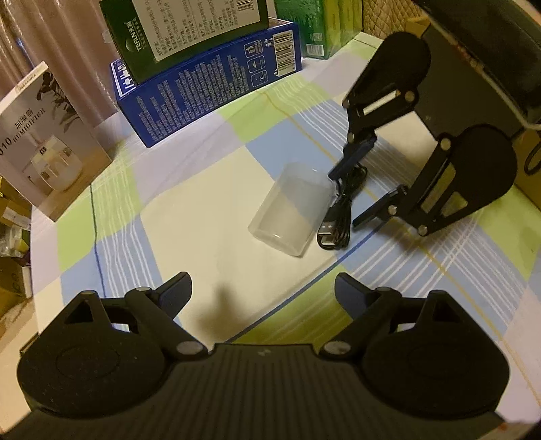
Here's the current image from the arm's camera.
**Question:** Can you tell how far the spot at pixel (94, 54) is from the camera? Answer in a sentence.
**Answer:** The spot at pixel (94, 54) appears at a camera distance of 18.6 inches.

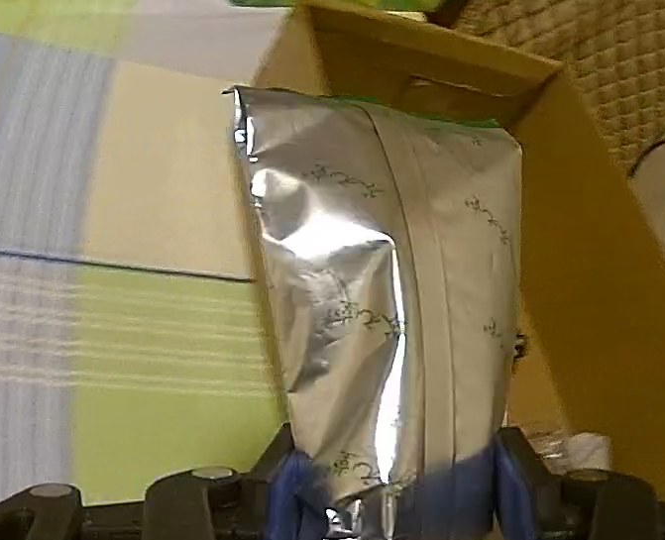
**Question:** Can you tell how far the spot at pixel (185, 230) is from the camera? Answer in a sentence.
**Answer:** The spot at pixel (185, 230) appears at a camera distance of 17.8 inches.

